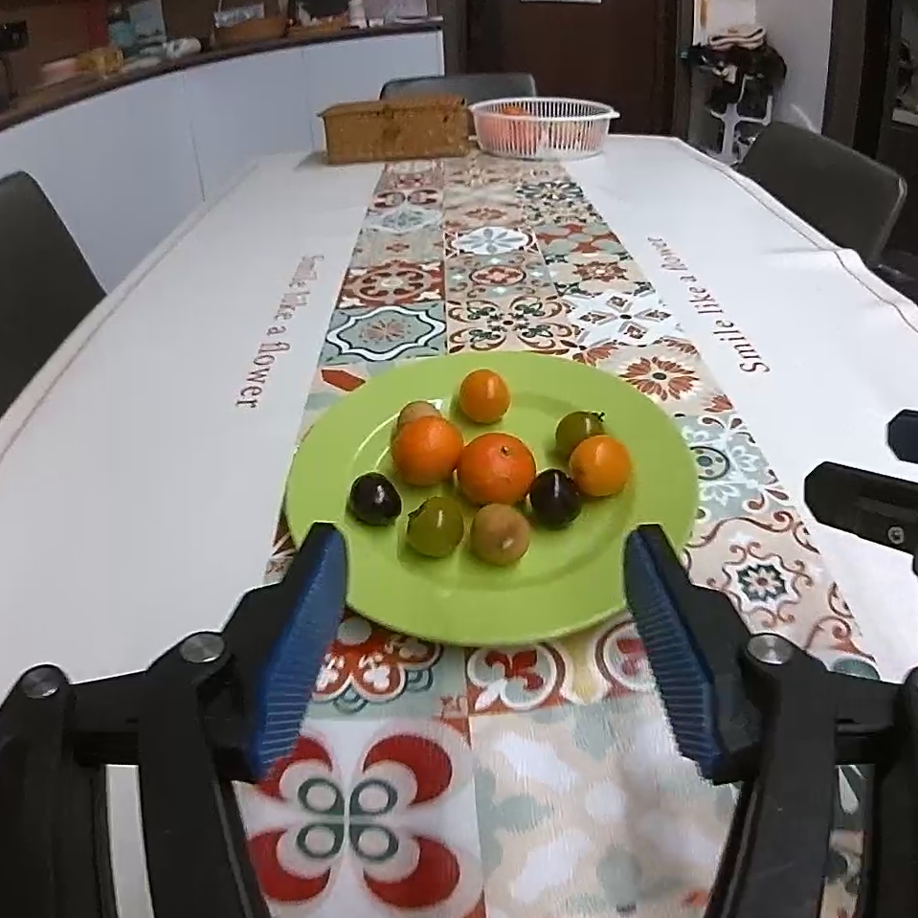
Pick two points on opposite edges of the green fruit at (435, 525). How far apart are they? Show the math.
Physical size: about 3.0 cm
Opposite edges: (435, 496), (435, 558)
Size in the image = 558 - 496 = 62 px
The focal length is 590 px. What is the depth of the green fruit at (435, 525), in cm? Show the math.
Distance = focal length * physical size / size in the image = 590 * 3.0 / 62 = 28.5 cm
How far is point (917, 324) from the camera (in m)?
0.470
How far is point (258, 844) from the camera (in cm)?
16.2
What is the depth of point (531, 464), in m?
0.298
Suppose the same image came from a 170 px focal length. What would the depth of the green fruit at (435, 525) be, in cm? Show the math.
Distance = focal length * physical size / size in the image = 170 * 3.0 / 62 = 8.2 cm
